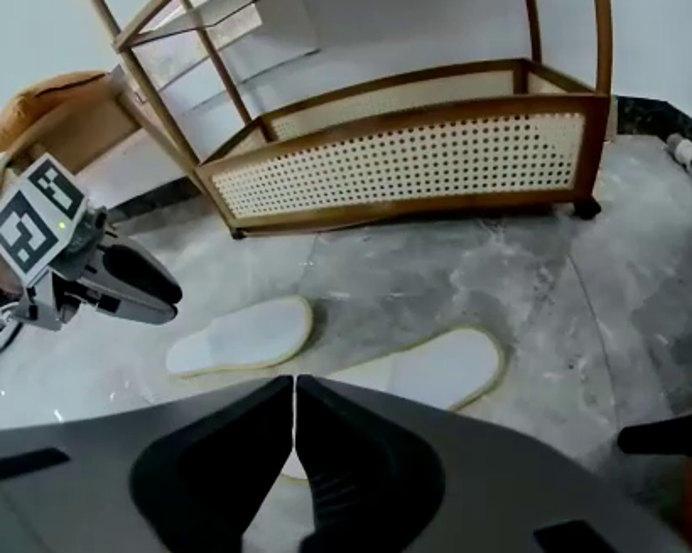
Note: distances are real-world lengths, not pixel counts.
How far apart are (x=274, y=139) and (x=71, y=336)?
839mm

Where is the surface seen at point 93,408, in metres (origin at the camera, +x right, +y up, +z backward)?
(-0.464, -0.271, -0.316)

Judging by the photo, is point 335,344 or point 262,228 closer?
point 335,344

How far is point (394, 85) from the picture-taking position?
18.32 inches

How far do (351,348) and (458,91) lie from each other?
0.54 m

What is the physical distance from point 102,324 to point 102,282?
1.769 ft

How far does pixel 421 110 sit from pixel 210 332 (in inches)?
17.70

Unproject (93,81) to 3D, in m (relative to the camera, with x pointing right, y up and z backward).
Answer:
(-0.603, 0.484, -0.333)

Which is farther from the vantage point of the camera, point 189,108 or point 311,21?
point 189,108

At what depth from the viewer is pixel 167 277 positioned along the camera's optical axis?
0.787 feet

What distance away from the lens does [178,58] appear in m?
0.44

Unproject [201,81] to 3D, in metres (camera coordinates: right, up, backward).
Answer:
(-0.361, 0.515, -0.490)

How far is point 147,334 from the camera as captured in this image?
16.45 inches

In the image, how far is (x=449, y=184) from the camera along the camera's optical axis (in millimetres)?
337

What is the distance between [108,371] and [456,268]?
664 millimetres

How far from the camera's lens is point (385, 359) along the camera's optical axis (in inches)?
11.41

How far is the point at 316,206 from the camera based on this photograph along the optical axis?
417mm

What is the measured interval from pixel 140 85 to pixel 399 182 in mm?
470

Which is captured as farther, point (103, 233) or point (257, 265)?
point (257, 265)

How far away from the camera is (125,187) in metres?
0.82

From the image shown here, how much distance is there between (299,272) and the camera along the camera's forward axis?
42.8 centimetres

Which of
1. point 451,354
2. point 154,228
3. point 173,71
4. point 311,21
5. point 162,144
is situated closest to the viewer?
point 451,354

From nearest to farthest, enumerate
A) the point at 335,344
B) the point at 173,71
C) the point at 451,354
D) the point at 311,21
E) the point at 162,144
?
the point at 451,354 → the point at 335,344 → the point at 311,21 → the point at 173,71 → the point at 162,144
